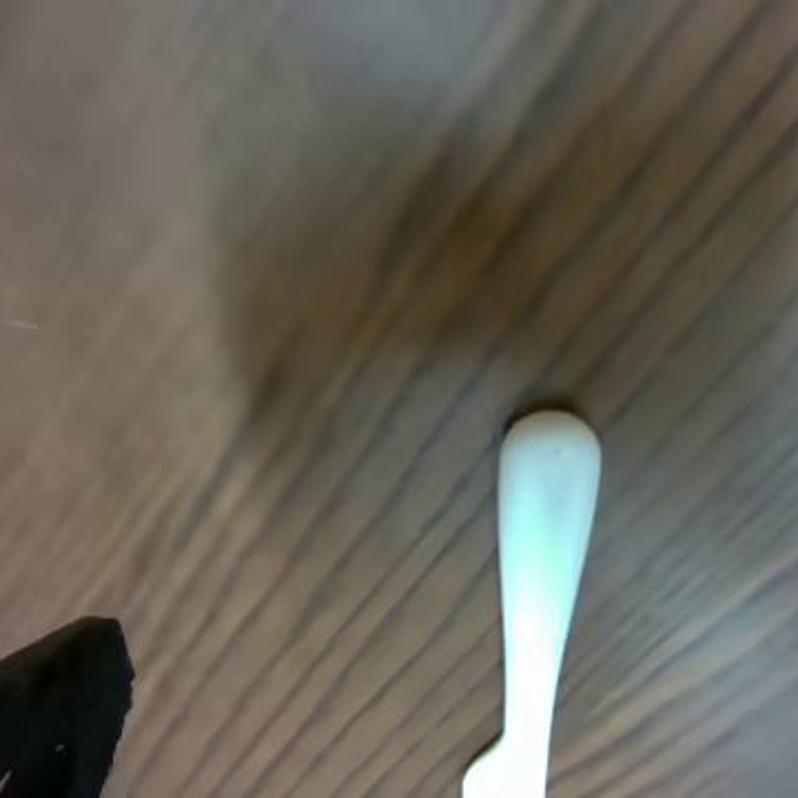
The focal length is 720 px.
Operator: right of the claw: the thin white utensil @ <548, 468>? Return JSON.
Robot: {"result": true}
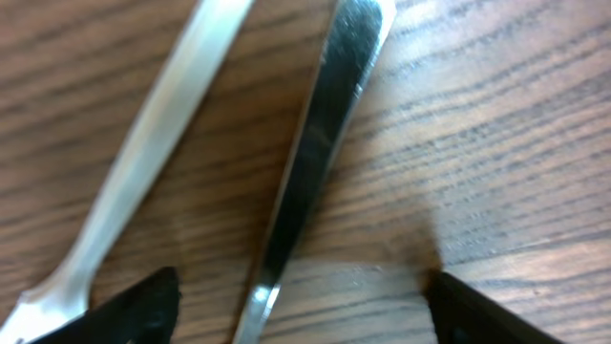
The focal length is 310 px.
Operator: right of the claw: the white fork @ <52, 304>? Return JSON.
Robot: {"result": false}
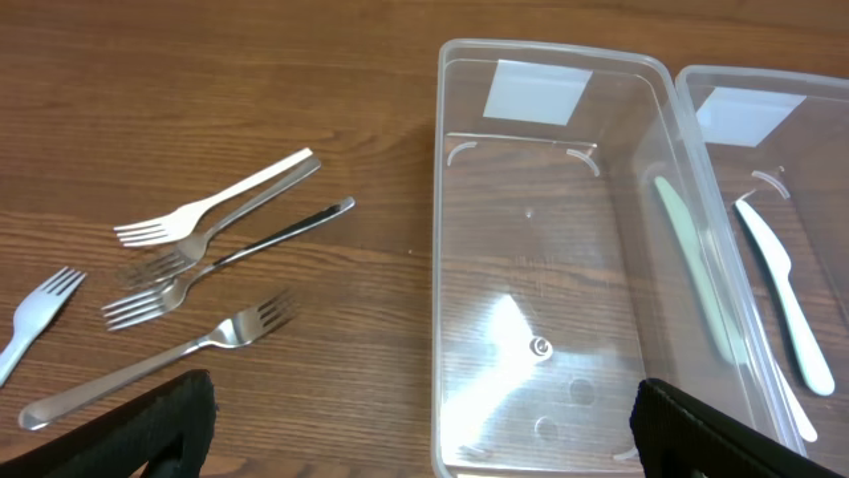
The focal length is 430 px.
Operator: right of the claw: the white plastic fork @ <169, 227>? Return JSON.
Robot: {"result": false}
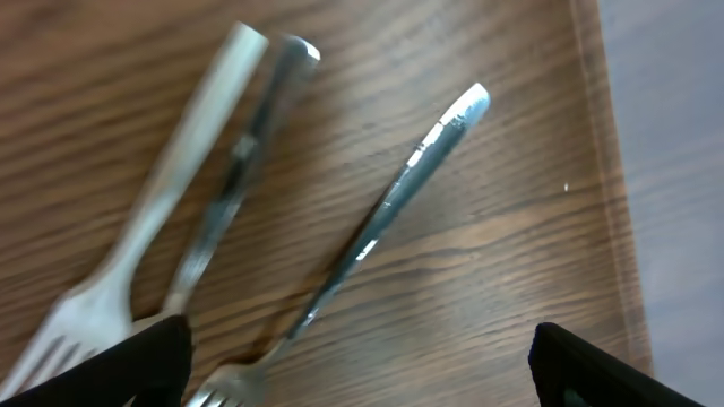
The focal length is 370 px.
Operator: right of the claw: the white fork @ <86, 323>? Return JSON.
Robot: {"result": false}
